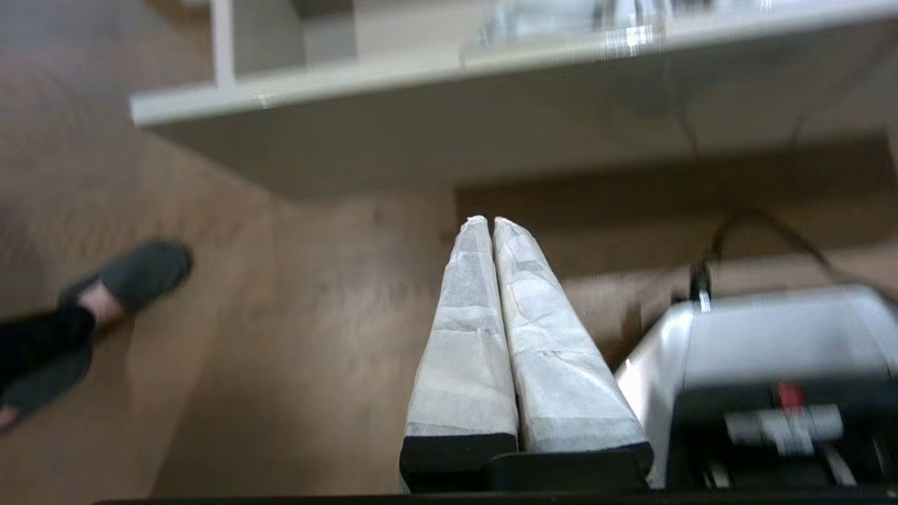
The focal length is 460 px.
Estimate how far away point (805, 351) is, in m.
0.562
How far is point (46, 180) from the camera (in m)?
1.022
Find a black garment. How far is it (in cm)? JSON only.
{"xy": [42, 337], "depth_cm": 82.8}
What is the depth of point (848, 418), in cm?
55.4
